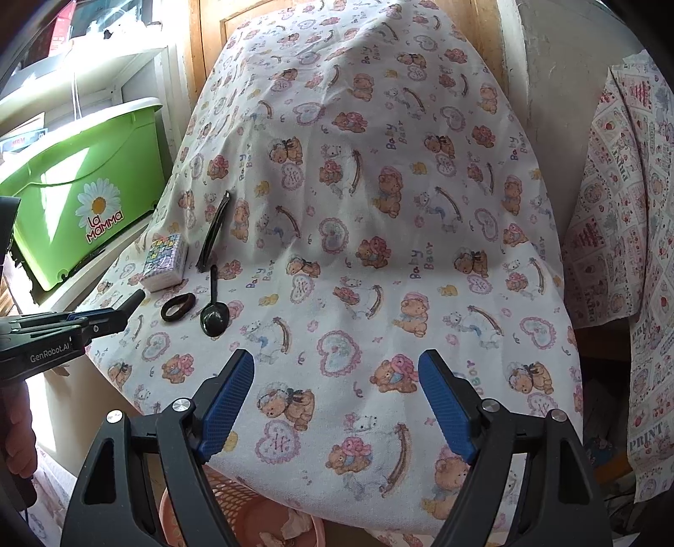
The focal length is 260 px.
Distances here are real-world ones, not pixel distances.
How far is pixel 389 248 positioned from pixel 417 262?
3.0 cm

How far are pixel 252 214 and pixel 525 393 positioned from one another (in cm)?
29.6

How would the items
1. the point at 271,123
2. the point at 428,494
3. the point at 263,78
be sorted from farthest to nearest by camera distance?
the point at 263,78 → the point at 271,123 → the point at 428,494

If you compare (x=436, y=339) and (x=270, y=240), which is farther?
(x=270, y=240)

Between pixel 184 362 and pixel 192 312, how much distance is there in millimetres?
63

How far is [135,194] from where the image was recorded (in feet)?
1.394

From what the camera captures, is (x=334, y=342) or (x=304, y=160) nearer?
(x=334, y=342)

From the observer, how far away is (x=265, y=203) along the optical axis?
0.254m

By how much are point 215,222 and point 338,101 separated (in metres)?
0.192

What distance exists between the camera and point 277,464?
0.377ft

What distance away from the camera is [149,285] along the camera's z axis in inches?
9.94

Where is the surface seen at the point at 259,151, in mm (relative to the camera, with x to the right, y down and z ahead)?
(-81, -139, 238)

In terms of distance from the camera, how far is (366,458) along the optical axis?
114mm

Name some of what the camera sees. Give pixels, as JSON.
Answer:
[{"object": "pink basket", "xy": [168, 517]}]

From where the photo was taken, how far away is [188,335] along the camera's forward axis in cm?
20.2

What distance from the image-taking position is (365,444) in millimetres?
121

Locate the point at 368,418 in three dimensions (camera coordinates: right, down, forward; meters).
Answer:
(0.018, 0.078, 0.135)

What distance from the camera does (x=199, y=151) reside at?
27.5 centimetres
